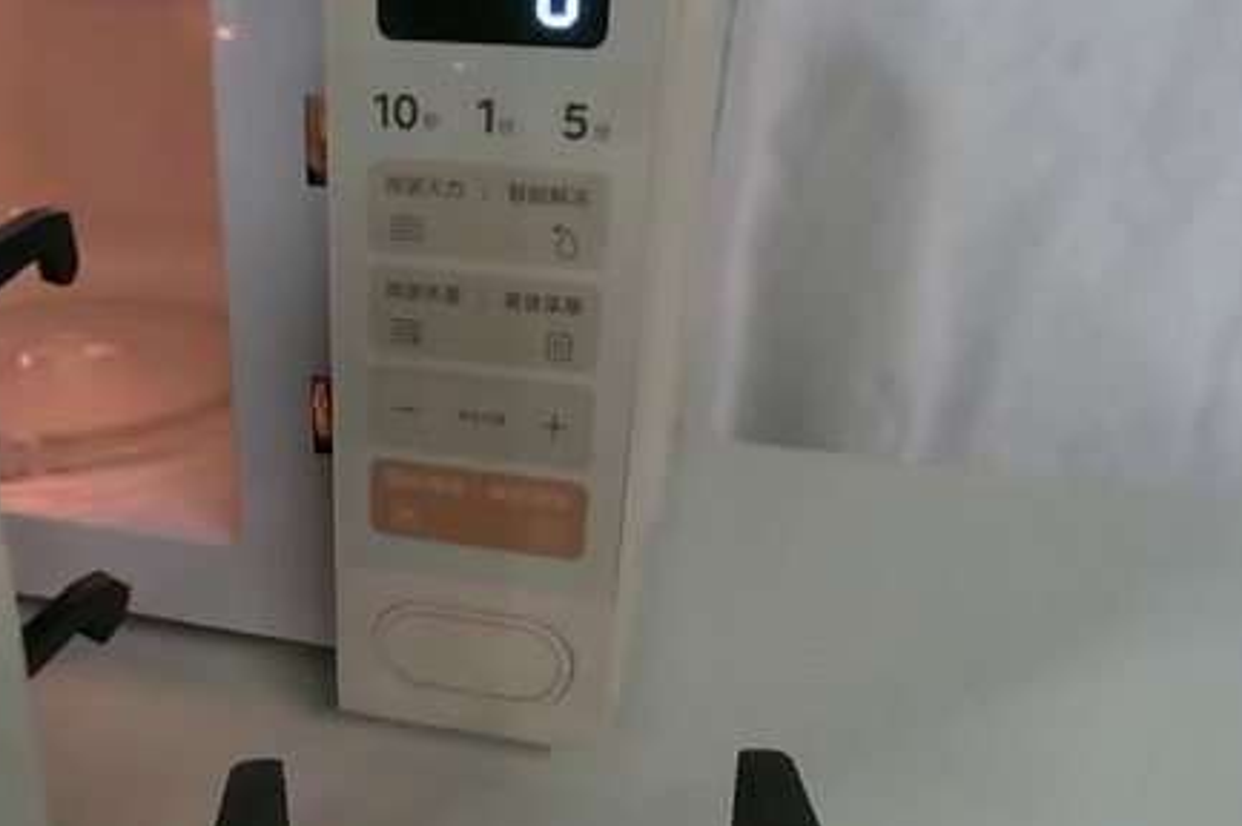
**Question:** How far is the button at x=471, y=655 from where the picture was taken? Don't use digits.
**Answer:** thirty-two centimetres

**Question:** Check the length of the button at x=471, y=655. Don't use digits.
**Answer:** six centimetres

